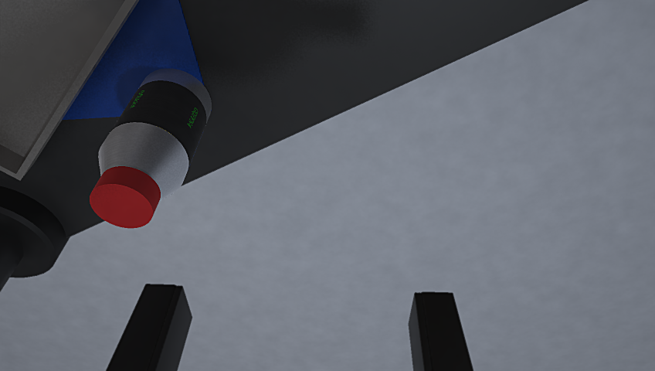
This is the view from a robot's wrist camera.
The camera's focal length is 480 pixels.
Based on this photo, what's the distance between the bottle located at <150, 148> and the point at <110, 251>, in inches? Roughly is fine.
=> 59 inches
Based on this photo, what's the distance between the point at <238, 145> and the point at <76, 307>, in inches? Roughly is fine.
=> 71 inches
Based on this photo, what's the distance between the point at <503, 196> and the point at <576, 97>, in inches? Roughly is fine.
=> 13 inches
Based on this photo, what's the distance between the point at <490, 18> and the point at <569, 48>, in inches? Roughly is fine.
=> 37 inches
